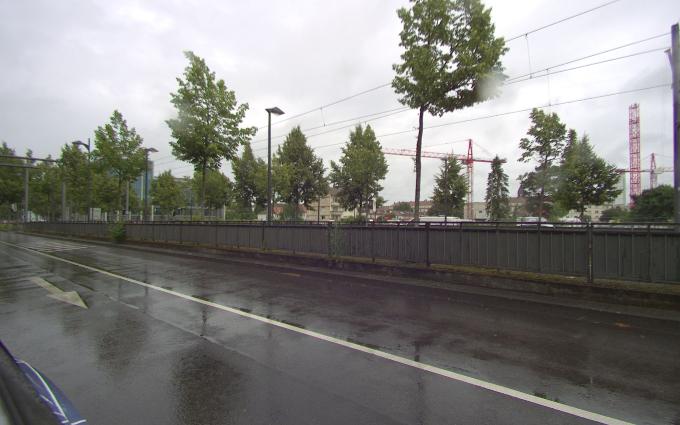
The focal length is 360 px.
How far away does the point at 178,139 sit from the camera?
1419cm

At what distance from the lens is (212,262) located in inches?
472

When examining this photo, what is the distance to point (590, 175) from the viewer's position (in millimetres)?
26233

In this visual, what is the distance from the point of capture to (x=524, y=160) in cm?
1773

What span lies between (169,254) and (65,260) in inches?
132

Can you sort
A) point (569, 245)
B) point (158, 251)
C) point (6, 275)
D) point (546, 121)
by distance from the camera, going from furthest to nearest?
point (546, 121)
point (158, 251)
point (6, 275)
point (569, 245)

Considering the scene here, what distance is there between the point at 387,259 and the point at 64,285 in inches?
285

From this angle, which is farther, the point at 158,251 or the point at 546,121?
the point at 546,121

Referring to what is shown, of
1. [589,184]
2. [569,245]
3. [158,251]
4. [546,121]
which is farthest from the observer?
[589,184]

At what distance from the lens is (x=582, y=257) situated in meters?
5.84

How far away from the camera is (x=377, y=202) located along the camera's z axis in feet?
124

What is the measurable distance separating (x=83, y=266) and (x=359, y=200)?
29161 mm

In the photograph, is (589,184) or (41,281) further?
(589,184)

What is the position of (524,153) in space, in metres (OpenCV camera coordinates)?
(9.04, -2.82, 17.84)

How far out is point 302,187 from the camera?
47409 millimetres

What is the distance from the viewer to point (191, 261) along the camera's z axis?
41.0 ft

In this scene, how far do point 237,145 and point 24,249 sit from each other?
12710mm

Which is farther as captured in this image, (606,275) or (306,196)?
(306,196)

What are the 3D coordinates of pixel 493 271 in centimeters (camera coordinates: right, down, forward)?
(288, 107, 685)

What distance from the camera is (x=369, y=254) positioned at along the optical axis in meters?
8.67

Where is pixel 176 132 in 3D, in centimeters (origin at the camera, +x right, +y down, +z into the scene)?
(-670, -317, 1479)

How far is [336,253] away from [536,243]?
467 centimetres

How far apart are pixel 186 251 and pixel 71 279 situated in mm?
5762
